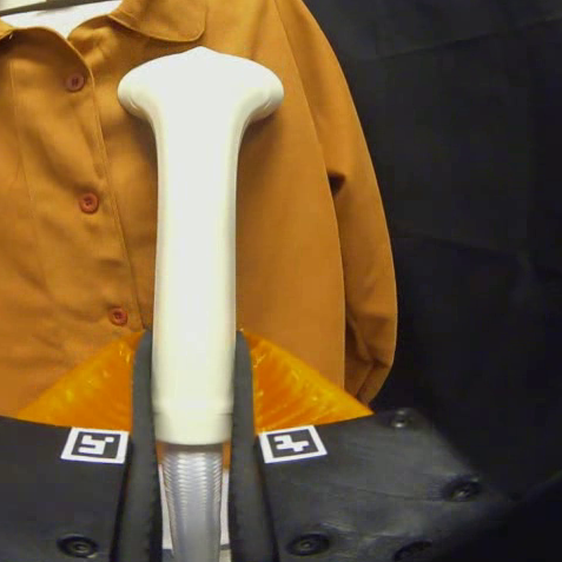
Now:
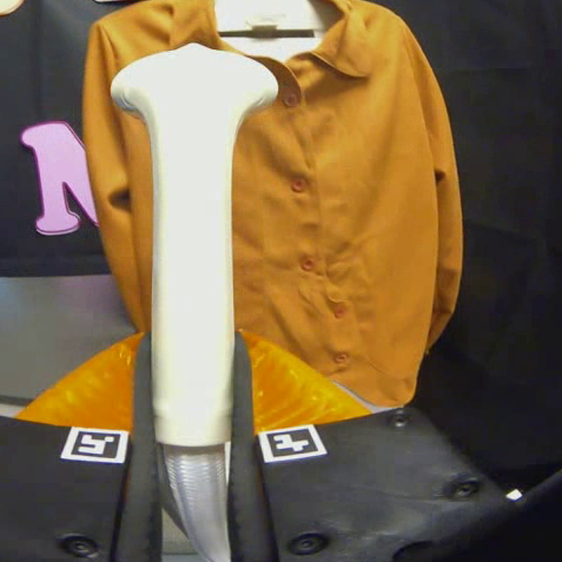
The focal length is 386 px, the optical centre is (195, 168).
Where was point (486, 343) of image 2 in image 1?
[455, 385]
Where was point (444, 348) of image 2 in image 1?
[406, 388]
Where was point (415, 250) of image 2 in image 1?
[299, 301]
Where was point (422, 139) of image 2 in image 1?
[305, 130]
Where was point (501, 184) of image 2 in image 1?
[462, 189]
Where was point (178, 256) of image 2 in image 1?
moved
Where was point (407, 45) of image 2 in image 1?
out of view
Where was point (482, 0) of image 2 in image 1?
out of view
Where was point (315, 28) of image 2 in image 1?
out of view
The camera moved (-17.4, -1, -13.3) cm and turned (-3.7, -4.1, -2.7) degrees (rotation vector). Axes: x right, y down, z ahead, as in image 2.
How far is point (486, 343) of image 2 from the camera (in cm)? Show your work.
Same point in image 1: (455, 385)
Lens distortion: too large to triangulate
Estimated depth ≈ 60.1 cm
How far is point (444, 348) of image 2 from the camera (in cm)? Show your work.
Same point in image 1: (406, 388)
Lens distortion: too large to triangulate
Estimated depth ≈ 73.0 cm
